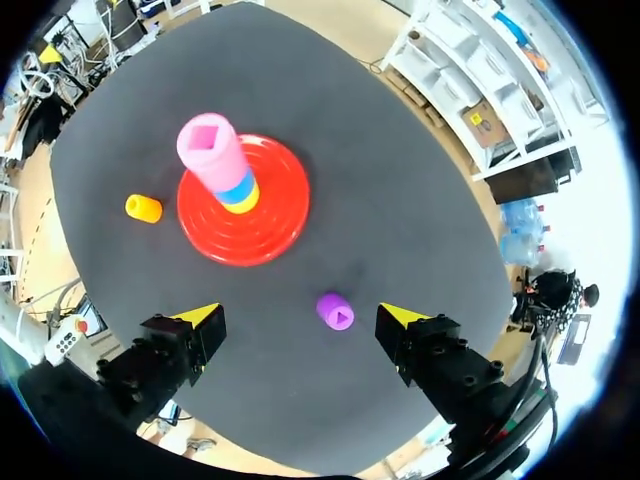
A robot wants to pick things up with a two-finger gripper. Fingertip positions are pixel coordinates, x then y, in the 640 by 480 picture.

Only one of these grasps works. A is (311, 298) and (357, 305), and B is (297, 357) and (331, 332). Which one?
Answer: A

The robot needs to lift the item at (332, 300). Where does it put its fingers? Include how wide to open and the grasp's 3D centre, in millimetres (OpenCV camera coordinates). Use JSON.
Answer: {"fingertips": [[316, 324], [349, 293]], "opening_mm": 55, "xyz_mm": [30, 92, 246]}

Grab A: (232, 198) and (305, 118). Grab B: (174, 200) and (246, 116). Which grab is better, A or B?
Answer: B

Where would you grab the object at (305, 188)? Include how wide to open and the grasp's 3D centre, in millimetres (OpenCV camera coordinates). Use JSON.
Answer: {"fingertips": [[175, 197], [259, 126]], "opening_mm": 78, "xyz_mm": [-63, -51, 130]}

